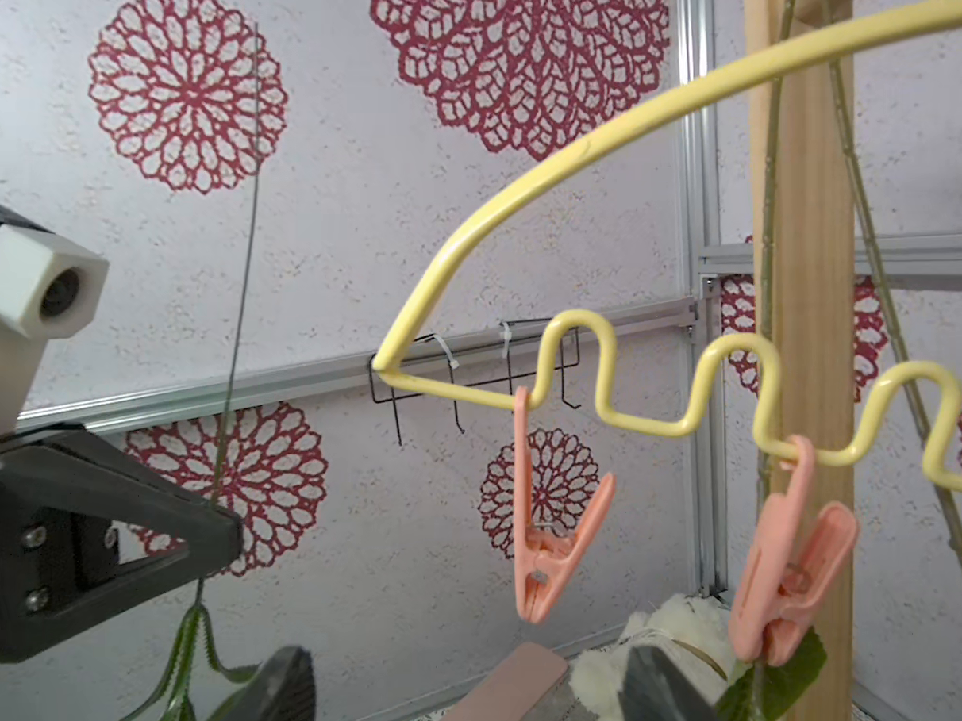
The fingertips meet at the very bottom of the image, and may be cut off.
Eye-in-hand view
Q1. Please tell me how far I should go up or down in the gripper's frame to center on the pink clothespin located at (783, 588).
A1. Down by 4.8 centimetres

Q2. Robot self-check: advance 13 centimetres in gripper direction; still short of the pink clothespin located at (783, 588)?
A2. Nope

